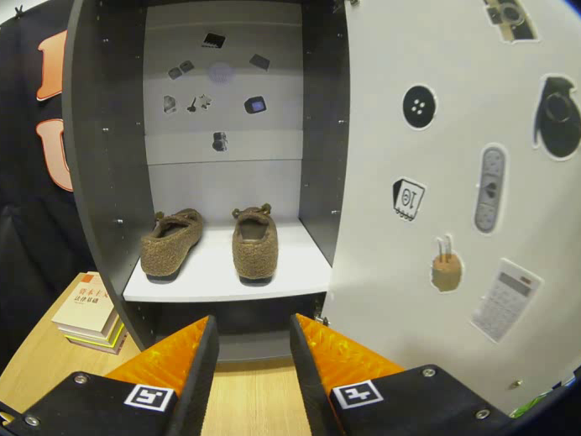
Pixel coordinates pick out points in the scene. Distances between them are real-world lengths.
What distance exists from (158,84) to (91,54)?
0.828 ft

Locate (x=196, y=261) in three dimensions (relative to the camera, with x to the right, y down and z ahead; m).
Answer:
(-0.171, 0.094, 0.480)

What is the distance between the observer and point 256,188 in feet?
1.997

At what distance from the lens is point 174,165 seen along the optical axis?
0.543 m

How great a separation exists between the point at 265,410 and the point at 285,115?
0.700 metres

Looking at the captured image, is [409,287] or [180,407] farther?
[409,287]

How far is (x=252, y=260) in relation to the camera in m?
0.416

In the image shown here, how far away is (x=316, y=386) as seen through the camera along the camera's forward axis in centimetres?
8.7

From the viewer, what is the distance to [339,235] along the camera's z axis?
39.5cm

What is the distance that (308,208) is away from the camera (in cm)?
58.3

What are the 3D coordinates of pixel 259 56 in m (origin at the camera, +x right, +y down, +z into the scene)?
(-0.052, -0.395, 0.493)

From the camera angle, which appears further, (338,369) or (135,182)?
(135,182)

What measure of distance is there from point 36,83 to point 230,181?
0.810m

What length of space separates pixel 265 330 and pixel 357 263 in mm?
335

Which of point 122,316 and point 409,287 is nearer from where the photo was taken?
point 409,287

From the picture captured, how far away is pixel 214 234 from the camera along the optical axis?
0.580 meters

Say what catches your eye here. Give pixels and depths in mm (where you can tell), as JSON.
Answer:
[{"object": "shoe cabinet", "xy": [108, 144], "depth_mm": 329}, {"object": "wooden tabletop", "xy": [251, 414]}]

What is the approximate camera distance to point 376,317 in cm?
30.5
